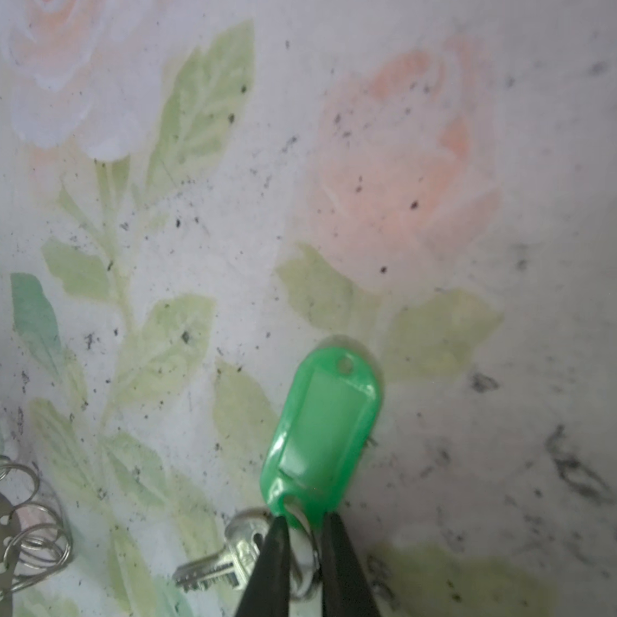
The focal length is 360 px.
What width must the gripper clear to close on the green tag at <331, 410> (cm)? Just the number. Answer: 2
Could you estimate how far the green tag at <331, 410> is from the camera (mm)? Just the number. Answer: 92
